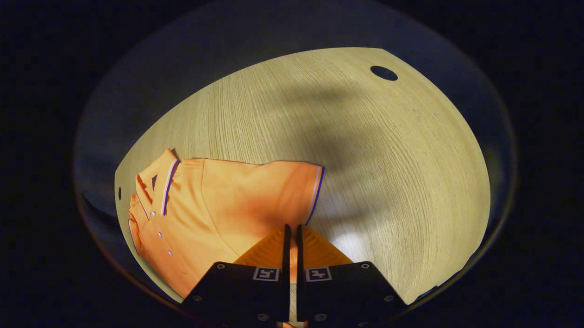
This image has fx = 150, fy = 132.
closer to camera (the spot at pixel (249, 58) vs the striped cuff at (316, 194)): The striped cuff at (316, 194).
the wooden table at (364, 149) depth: 14 centimeters.
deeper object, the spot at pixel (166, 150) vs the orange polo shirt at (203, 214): The spot at pixel (166, 150).
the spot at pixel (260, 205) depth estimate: 13 centimeters.
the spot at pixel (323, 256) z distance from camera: 8 centimeters.
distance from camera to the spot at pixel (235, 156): 16 centimeters.
